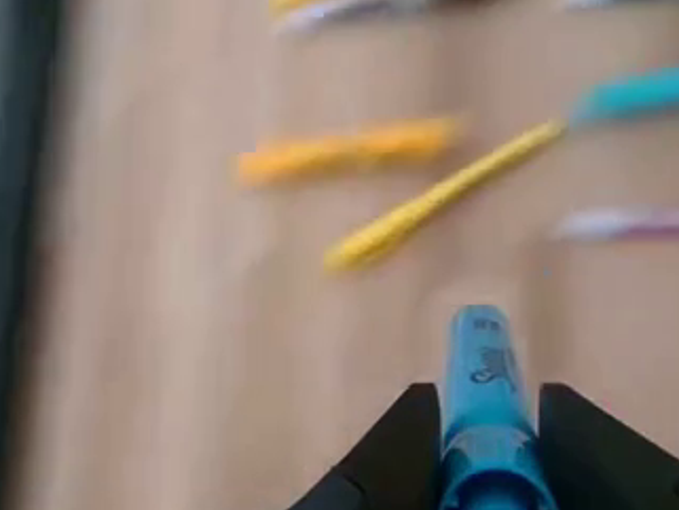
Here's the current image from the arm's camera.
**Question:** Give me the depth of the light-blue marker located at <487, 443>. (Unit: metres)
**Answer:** 0.086 m

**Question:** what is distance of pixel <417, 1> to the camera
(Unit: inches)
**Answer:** 15.5 in

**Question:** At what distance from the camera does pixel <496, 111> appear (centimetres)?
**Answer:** 35.8 cm

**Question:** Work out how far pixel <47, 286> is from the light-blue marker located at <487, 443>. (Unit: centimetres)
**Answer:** 40.8 cm

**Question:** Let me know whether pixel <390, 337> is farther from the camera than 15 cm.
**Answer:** Yes

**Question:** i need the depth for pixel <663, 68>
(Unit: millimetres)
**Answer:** 328 mm

